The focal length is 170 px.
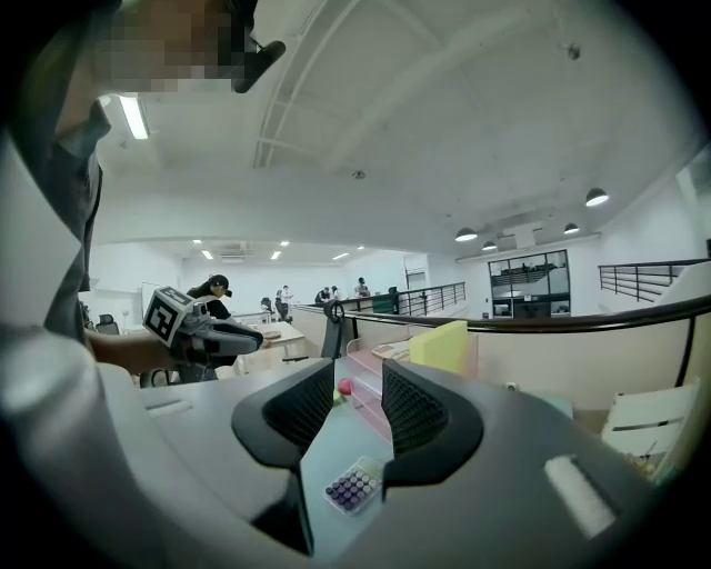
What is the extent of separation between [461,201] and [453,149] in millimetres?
2050

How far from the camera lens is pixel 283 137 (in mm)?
2028

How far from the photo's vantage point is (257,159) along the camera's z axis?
2.138 m

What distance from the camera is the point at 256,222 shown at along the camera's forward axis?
2426 millimetres

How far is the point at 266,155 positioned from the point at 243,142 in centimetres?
42.5

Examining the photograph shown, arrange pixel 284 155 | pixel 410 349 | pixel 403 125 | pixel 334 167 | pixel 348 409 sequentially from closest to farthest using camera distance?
pixel 410 349 → pixel 348 409 → pixel 403 125 → pixel 284 155 → pixel 334 167

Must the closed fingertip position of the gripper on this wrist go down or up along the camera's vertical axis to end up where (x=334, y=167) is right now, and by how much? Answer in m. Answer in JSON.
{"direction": "up", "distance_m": 2.144}

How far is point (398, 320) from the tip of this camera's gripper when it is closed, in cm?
94.9

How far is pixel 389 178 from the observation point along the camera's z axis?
3.350m

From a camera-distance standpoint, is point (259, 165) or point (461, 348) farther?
point (259, 165)

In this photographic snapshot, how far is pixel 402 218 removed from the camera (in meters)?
4.296

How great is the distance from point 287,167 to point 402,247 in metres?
3.305

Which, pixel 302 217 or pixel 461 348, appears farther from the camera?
pixel 302 217

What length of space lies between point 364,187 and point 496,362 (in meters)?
3.923

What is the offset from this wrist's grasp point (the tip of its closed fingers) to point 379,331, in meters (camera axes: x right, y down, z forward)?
(0.158, 0.315, 0.980)

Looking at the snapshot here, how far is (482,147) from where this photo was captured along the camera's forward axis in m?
2.199

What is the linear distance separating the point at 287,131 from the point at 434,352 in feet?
10.195

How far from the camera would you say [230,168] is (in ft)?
6.929

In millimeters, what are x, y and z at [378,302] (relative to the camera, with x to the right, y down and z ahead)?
(508, 613, 3913)

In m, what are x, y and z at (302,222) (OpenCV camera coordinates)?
(-0.986, -0.988, 2.885)

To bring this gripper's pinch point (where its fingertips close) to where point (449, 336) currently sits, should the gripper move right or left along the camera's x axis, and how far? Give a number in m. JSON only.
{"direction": "right", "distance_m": 0.268}

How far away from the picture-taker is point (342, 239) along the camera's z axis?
11.046 feet

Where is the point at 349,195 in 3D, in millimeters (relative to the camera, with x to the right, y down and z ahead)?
(-161, -1763, 3377)

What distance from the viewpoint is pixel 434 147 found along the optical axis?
2.433 meters

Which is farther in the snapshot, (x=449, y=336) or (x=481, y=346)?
(x=481, y=346)

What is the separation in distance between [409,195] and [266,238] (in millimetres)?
3523

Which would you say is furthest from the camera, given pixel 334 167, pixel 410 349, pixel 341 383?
pixel 334 167
